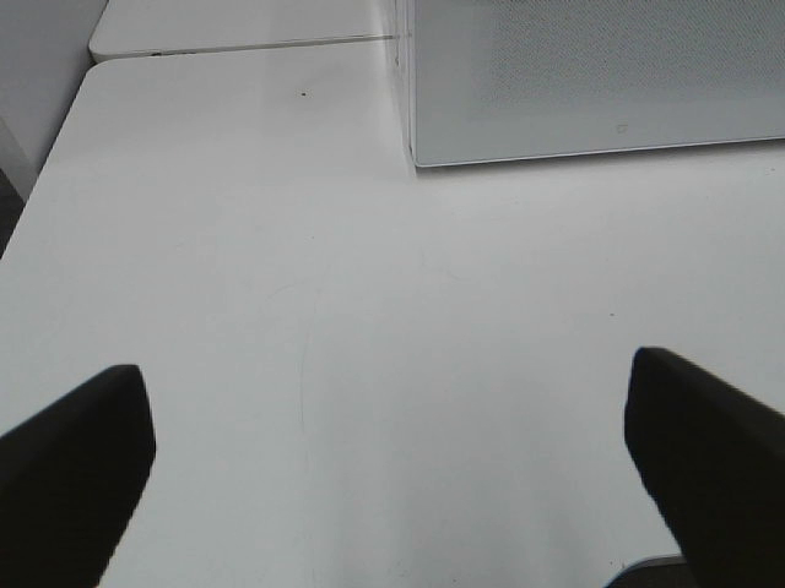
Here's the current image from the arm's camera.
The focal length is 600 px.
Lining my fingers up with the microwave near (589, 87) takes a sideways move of 161 millimetres right.
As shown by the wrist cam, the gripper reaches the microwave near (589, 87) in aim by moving up.
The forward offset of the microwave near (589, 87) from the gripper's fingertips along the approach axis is 392 millimetres.
